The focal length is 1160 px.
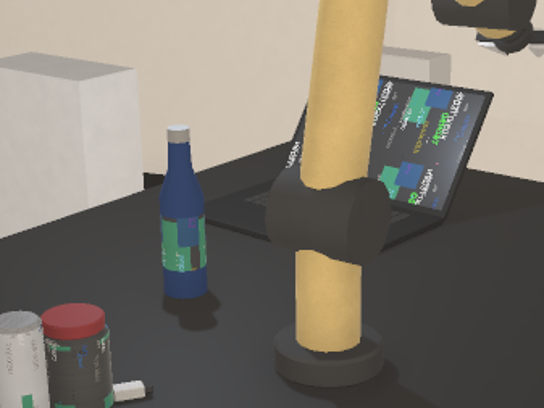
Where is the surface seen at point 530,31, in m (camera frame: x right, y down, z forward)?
(0.354, -0.236, 1.618)

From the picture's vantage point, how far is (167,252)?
1555 millimetres

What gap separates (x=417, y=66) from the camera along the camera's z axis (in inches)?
115.79

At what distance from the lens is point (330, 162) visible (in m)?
1.262

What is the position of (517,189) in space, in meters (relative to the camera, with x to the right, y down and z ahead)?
(0.421, -0.024, 2.007)

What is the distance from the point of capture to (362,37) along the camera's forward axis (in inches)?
49.05

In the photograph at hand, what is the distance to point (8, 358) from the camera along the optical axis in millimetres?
1159

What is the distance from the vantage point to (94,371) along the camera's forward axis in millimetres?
1226

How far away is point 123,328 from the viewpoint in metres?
1.476

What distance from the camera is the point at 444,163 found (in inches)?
73.58

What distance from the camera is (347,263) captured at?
129.2 cm
